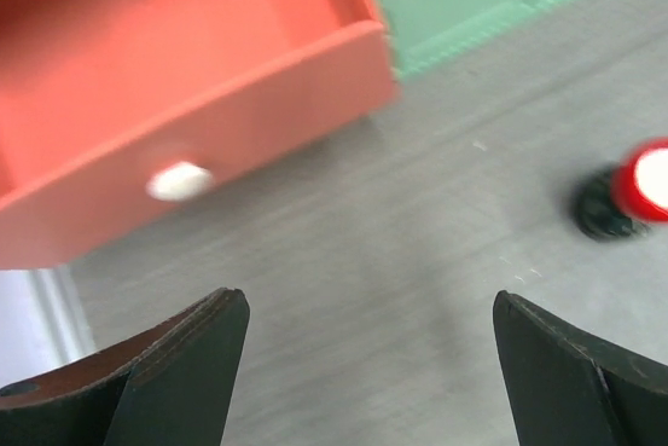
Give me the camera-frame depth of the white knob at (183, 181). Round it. 7 inches
